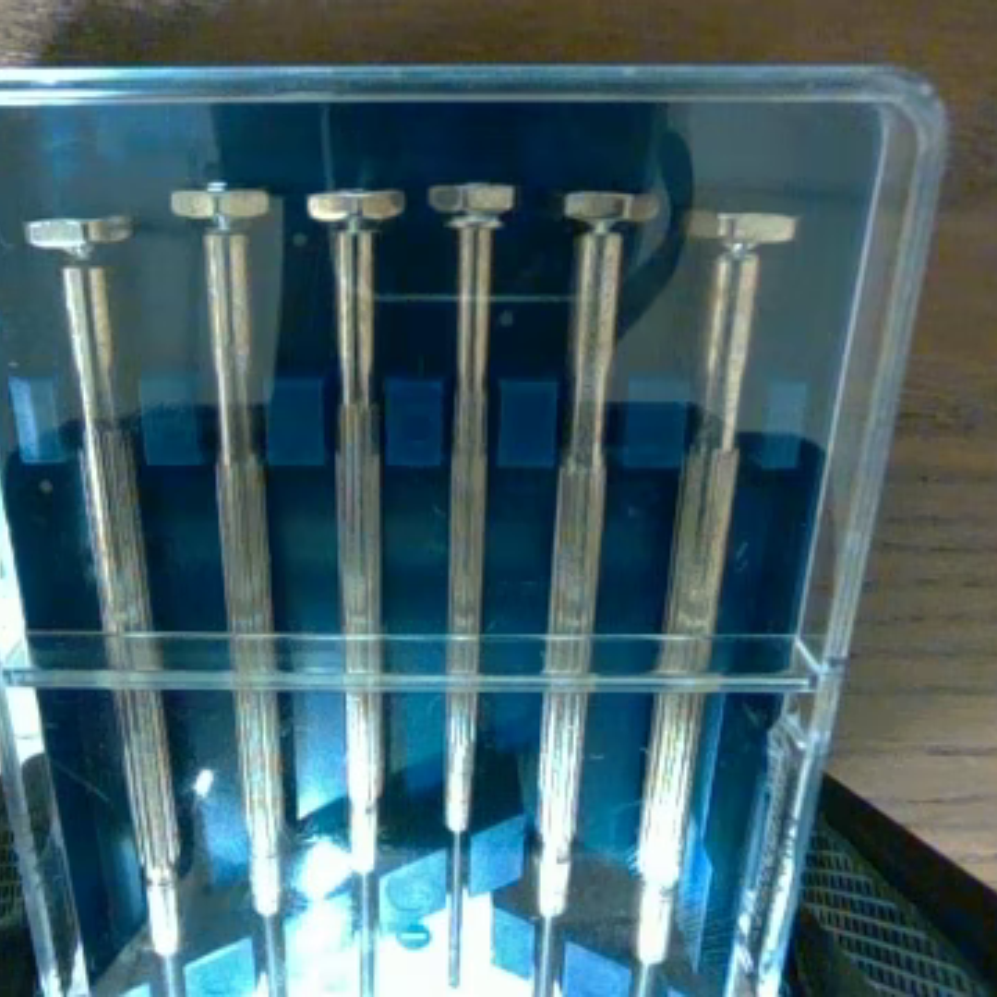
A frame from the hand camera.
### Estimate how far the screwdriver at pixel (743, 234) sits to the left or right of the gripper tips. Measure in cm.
right 2.5cm

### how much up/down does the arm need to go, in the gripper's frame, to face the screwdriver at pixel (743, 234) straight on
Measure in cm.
up 6.1cm

